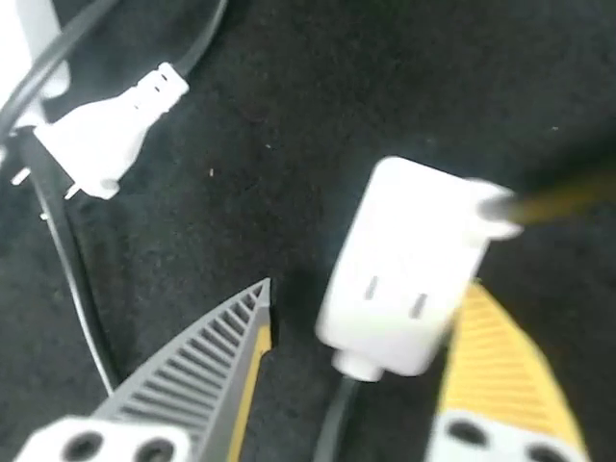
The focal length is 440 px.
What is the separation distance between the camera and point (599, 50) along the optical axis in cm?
11.9

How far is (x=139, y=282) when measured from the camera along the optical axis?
13.5 cm

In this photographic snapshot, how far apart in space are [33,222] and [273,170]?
0.08m

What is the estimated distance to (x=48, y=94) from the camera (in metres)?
0.12

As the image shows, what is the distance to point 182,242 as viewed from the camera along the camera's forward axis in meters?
0.13

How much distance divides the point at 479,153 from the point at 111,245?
0.369ft

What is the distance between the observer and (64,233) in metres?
0.13

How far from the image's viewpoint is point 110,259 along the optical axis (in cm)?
13.5

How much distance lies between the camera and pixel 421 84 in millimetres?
123

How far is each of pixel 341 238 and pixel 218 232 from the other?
1.46 inches

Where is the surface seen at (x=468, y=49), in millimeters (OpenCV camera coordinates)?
(47, -49, 122)

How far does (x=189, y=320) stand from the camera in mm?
135

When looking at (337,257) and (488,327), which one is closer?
(488,327)

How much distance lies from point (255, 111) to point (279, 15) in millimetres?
27

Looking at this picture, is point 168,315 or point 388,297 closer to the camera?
point 388,297

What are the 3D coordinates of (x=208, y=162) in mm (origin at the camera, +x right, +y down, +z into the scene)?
(-27, -19, 131)

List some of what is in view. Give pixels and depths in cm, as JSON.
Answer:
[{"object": "white outlet socket", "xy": [404, 265], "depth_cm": 11.1}, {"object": "loose white plug", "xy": [101, 140], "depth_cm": 12.2}]
